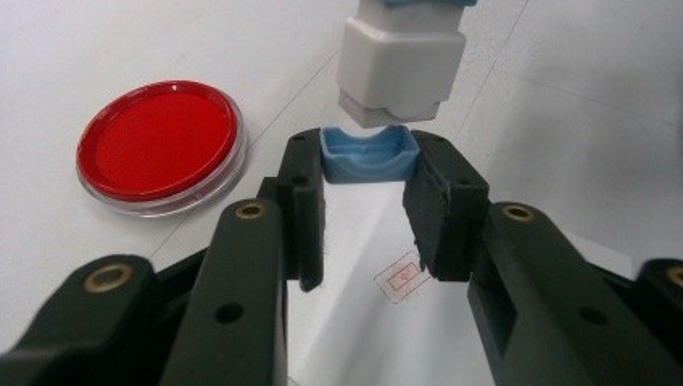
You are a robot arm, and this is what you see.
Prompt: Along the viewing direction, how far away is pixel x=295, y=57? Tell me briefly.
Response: From where the picture was taken, pixel x=295, y=57 is about 22.5 centimetres away.

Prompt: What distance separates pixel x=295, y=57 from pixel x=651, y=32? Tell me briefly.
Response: Measured point to point, pixel x=295, y=57 and pixel x=651, y=32 are 23.9 centimetres apart.

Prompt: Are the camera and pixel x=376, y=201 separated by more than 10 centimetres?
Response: yep

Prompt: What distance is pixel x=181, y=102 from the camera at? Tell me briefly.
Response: Pixel x=181, y=102 is at a depth of 18.6 centimetres.

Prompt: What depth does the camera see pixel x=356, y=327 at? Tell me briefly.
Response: Pixel x=356, y=327 is at a depth of 13.4 centimetres.

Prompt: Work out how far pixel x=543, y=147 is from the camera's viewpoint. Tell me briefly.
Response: In this image, the depth of pixel x=543, y=147 is roughly 18.1 centimetres.

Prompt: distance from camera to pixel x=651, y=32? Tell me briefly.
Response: Pixel x=651, y=32 lies at roughly 23.4 centimetres from the camera.

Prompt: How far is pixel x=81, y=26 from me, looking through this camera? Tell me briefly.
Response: The range from the camera to pixel x=81, y=26 is 25.0 centimetres.

